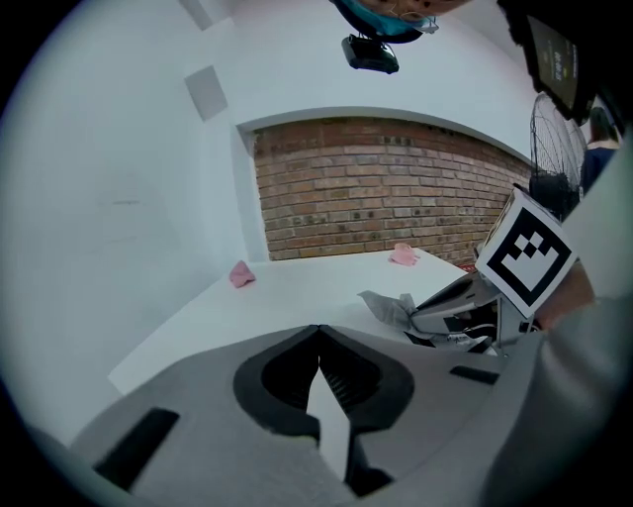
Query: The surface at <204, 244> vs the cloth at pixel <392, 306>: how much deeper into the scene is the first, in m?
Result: 0.327m
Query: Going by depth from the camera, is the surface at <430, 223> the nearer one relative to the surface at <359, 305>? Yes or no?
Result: No
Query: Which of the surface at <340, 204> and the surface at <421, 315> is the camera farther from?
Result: The surface at <340, 204>
